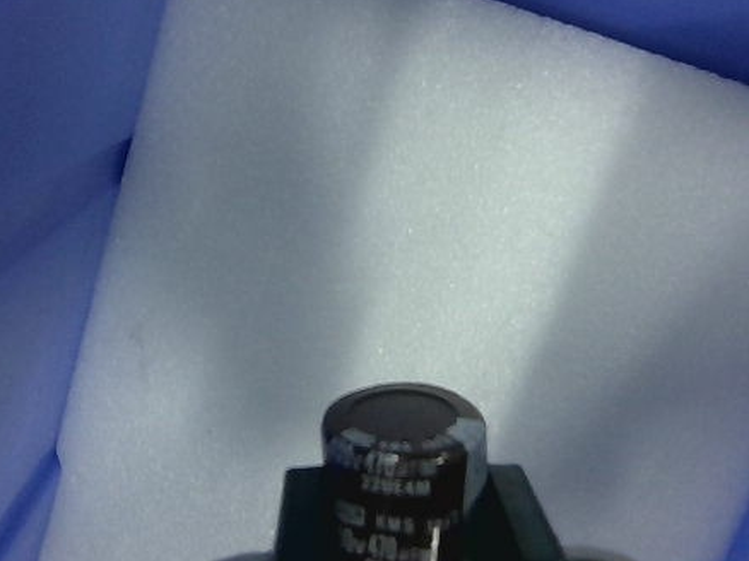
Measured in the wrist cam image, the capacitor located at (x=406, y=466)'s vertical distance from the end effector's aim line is 0.9 in up.
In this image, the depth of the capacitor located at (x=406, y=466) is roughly 5.1 in.
